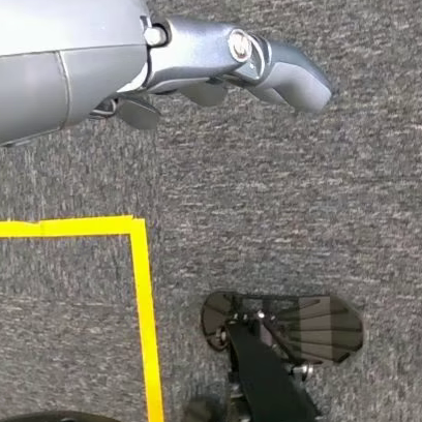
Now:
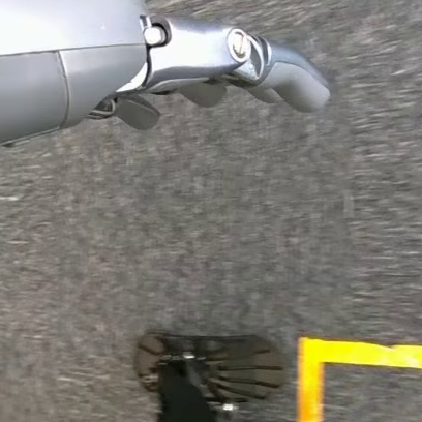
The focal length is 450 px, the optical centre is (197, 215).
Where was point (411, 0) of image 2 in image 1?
out of view
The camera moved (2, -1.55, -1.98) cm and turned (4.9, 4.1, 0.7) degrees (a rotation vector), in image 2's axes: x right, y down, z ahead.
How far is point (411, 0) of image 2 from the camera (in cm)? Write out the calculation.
Same point in image 1: out of view, so can't triangulate
Depth: about 42.3 cm
